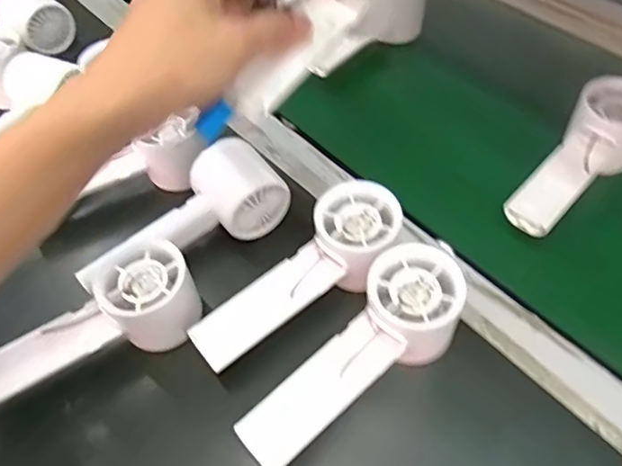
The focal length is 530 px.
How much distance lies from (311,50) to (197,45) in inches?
3.01

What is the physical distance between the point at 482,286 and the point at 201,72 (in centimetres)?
24.4

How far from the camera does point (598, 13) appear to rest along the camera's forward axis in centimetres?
58.3

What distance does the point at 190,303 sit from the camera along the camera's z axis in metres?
0.37

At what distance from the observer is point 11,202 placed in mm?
247

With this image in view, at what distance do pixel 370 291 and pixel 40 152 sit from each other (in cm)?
19.2

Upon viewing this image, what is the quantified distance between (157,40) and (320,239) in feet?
0.56

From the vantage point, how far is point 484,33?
24.82 inches

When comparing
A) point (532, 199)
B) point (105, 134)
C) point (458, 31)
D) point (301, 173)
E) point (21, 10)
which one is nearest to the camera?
point (105, 134)

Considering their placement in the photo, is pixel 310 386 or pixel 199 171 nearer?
pixel 310 386

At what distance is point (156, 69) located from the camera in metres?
0.24

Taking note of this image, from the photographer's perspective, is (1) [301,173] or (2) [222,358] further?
(1) [301,173]

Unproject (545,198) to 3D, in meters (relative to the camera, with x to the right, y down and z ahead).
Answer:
(0.174, -0.026, 0.391)

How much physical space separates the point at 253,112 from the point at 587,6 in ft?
1.62

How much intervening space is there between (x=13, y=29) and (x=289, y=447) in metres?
0.51

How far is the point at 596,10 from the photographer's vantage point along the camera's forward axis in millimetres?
585

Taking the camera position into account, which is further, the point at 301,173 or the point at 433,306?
the point at 301,173

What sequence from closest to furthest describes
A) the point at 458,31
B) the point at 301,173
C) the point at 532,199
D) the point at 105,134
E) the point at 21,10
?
the point at 105,134, the point at 532,199, the point at 301,173, the point at 21,10, the point at 458,31

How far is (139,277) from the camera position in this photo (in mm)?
349

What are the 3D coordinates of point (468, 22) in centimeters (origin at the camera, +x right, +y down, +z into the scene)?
(18.2, -24.4, 61.4)

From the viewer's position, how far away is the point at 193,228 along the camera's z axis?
396 mm

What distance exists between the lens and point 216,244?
418 millimetres

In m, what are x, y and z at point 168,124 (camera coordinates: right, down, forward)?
(-0.112, -0.085, 0.422)
